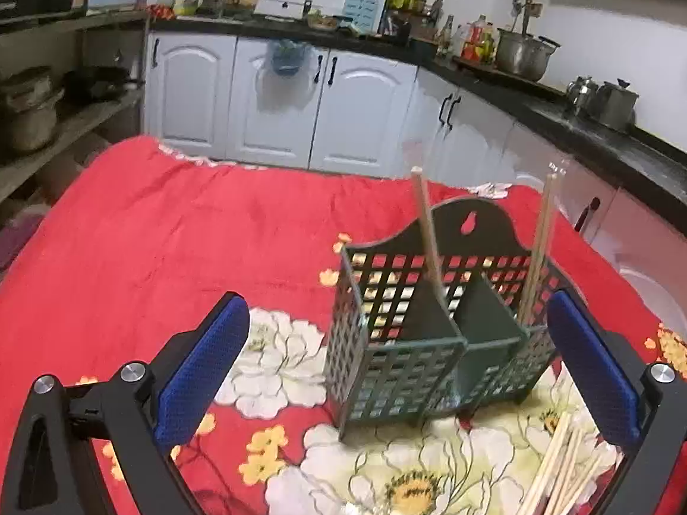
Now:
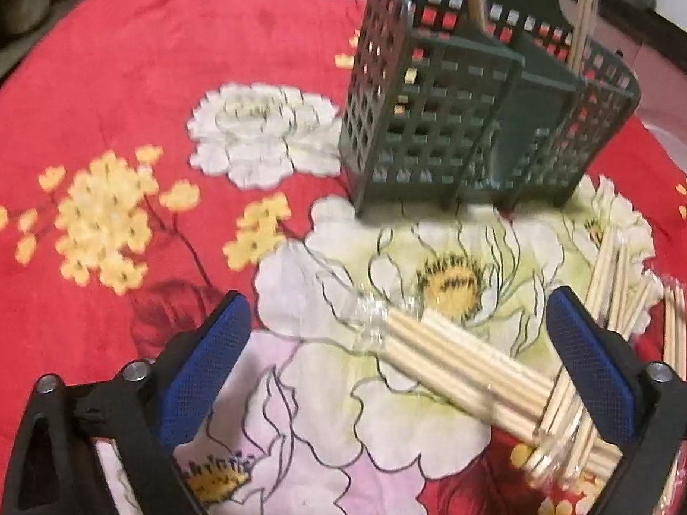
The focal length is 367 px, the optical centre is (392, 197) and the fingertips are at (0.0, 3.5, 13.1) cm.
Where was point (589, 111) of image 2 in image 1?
[536, 345]
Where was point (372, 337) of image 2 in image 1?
out of view
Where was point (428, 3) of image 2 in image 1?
[392, 269]
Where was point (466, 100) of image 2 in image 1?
[421, 370]
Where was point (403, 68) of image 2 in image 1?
[365, 368]
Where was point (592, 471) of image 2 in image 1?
out of view
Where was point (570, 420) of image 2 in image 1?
out of view
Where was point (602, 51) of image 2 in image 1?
[557, 272]
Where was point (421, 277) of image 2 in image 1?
[389, 488]
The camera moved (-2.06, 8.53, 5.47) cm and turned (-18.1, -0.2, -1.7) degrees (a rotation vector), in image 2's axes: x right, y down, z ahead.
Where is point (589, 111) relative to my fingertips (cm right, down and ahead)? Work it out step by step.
Match in image 1: (536, 345)
Lens distortion: too large to triangulate
Depth by eye ≈ 20.1 cm
Right of the camera ≈ 12.3 cm
Down from the camera ≈ -5.3 cm
From the fingertips = (right, down, depth) − fingertips = (12.3, -5.3, 20.1) − (0.0, 3.5, 13.1) = (12.3, -8.8, 7.0) cm
If I closed now, would that point be between the fingertips? no
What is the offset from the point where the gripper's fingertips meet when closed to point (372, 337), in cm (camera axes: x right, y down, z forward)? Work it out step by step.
Match in image 1: out of view, so can't triangulate
Depth by eye ≈ 15.3 cm
Right of the camera ≈ -0.9 cm
Down from the camera ≈ 6.2 cm
From the fingertips = (right, down, depth) − fingertips = (-0.9, 6.2, 15.3) − (0.0, 3.5, 13.1) = (-0.9, 2.7, 2.2) cm
If I closed now, would that point be between the fingertips? no
